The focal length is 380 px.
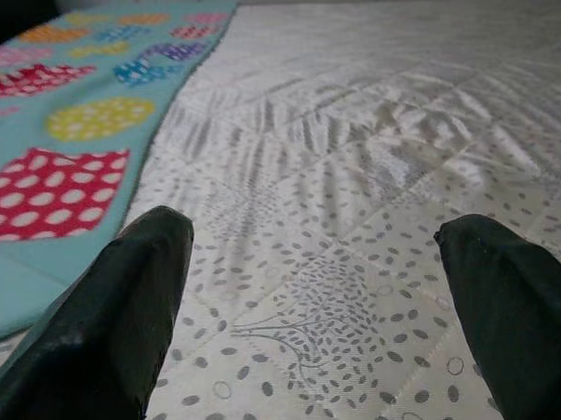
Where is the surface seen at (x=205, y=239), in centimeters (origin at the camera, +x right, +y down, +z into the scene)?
(-6.0, 2.3, 30.3)

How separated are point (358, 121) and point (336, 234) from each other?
22.3cm

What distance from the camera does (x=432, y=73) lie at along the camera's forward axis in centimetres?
60.7

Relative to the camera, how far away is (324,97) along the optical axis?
544 millimetres

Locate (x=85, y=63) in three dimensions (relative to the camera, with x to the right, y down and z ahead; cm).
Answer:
(-36.8, -27.6, 71.5)

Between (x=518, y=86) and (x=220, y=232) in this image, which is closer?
(x=220, y=232)

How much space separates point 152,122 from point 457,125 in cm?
38.0

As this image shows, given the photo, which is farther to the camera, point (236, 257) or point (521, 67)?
point (521, 67)

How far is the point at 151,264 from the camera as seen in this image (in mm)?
71

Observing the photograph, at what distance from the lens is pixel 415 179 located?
0.356 meters

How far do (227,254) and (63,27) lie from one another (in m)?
0.995

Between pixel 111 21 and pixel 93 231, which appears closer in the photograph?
pixel 93 231

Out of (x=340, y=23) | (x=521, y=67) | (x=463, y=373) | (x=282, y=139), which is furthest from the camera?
(x=340, y=23)

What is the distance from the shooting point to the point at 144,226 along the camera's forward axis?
8.2cm

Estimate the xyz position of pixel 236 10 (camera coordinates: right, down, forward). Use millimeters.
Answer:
(-135, -620, 1169)

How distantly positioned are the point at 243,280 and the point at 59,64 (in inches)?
27.05

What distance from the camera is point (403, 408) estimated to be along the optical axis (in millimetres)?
188

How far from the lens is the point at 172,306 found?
8.5 cm

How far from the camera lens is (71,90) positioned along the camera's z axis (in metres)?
0.586

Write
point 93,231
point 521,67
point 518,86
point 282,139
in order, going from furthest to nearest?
point 521,67 → point 518,86 → point 282,139 → point 93,231

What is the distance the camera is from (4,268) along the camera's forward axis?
0.277 metres

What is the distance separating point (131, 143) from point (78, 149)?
0.057 meters

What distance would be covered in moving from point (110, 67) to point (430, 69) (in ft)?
1.856
